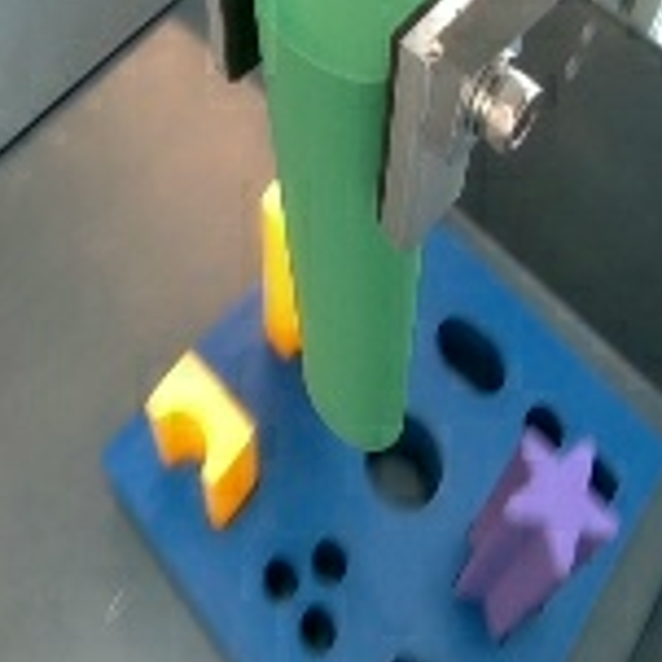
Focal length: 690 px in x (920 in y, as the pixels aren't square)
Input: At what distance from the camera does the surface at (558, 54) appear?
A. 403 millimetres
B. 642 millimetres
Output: A. 403 millimetres
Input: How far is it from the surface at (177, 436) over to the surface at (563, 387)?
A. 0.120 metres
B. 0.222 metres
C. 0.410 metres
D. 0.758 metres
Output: B. 0.222 metres
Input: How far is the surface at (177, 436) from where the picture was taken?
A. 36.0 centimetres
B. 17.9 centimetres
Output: A. 36.0 centimetres
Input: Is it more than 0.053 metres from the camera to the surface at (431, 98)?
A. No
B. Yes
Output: B. Yes
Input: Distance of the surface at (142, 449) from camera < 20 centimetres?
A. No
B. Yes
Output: A. No
